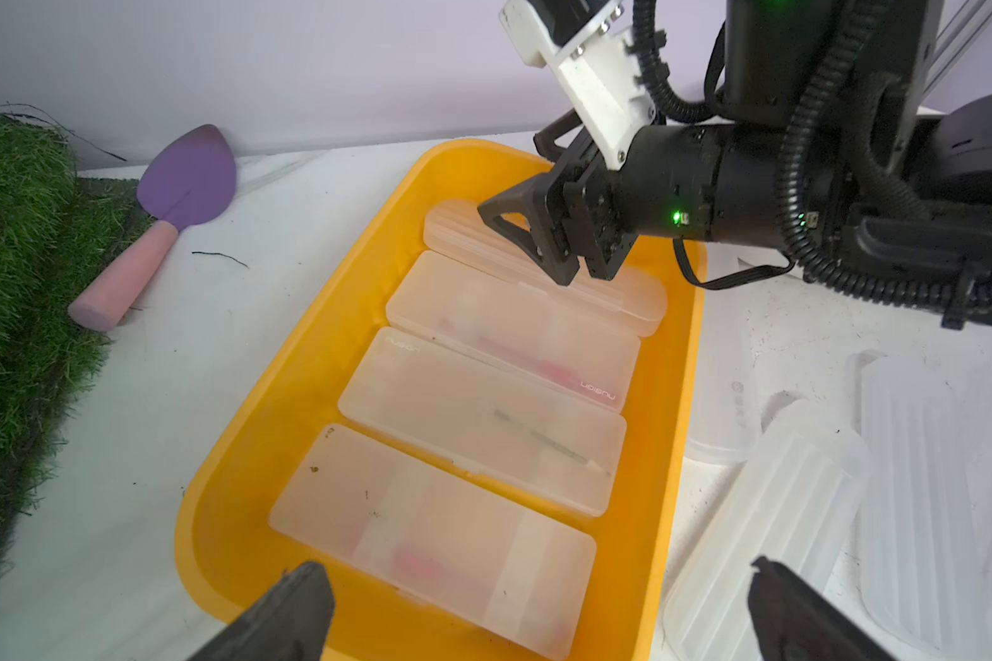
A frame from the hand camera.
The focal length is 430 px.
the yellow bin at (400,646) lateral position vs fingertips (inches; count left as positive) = 3
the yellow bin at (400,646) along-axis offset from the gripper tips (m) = 0.07
